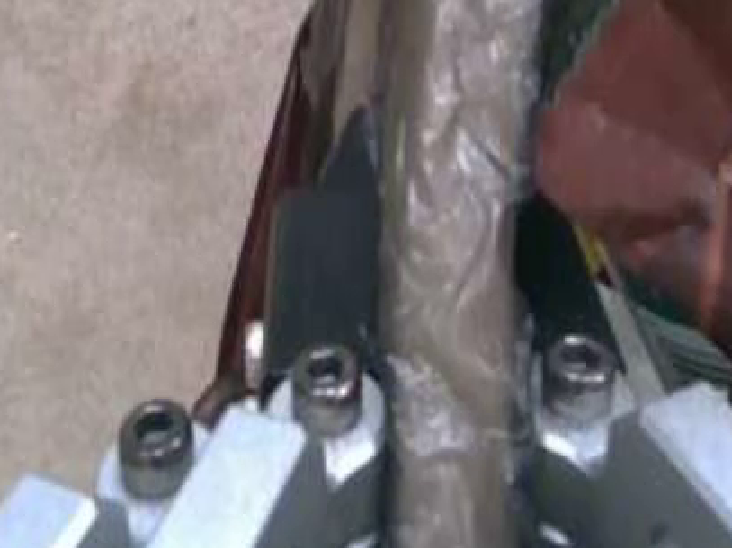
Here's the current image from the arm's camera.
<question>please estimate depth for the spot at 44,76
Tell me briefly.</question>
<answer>Its depth is about 0.484 meters.</answer>
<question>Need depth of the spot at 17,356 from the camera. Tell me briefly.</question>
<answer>About 0.422 meters.</answer>
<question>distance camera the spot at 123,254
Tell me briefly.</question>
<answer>Roughly 0.448 meters from the viewpoint.</answer>
